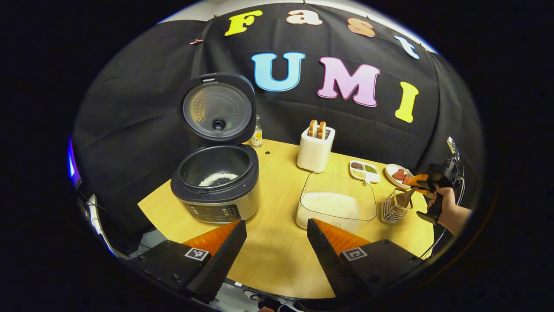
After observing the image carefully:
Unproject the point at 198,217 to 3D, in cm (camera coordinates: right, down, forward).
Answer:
(-19.2, 16.2, 26.9)

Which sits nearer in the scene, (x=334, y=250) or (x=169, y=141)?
(x=334, y=250)

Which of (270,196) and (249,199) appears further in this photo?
(270,196)

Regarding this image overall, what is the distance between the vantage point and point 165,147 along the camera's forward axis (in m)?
0.72

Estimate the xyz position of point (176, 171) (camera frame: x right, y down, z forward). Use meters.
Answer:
(-0.260, 0.038, 0.291)

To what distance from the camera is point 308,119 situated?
2.475 ft

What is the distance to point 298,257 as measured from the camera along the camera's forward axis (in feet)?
0.80

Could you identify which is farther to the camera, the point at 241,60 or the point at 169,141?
the point at 169,141

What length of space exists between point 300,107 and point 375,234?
767 mm

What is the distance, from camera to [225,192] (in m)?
0.25

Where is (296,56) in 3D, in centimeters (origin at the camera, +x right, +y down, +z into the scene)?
(11.1, -66.4, 57.7)

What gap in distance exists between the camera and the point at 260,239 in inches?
11.41

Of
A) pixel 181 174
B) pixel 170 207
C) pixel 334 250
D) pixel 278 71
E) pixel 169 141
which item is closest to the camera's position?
pixel 334 250

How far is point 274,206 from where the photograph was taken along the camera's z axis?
0.39 metres

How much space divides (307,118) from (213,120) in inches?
21.82

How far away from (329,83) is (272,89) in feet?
1.08

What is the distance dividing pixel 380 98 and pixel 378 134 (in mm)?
248

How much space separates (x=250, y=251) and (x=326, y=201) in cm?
27.5

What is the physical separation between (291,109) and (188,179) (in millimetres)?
669

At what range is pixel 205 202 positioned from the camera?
230mm

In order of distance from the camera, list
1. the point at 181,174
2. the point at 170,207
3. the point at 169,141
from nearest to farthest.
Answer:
the point at 181,174
the point at 170,207
the point at 169,141

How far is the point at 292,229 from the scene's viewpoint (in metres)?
0.32

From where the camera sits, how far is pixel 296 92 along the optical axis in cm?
69.5
